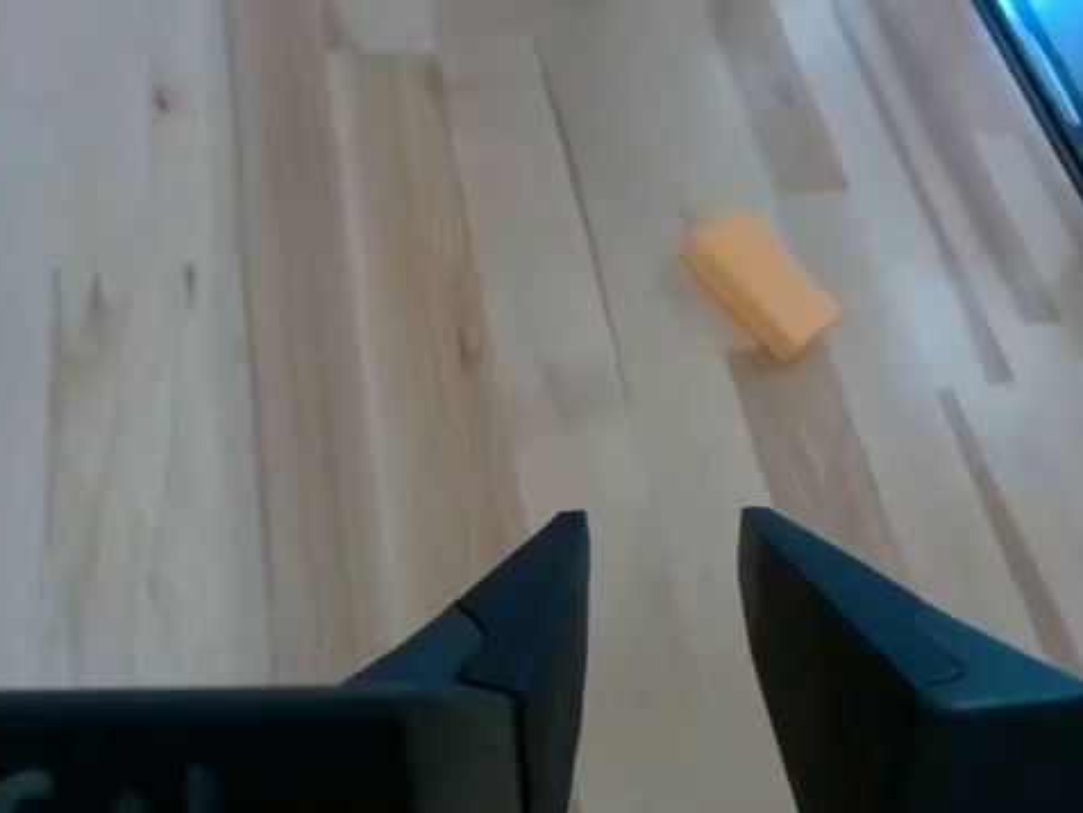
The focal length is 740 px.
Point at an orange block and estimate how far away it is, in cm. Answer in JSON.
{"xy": [786, 309], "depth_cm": 27.8}
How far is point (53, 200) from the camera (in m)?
0.236
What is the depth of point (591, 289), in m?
0.277
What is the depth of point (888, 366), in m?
0.301
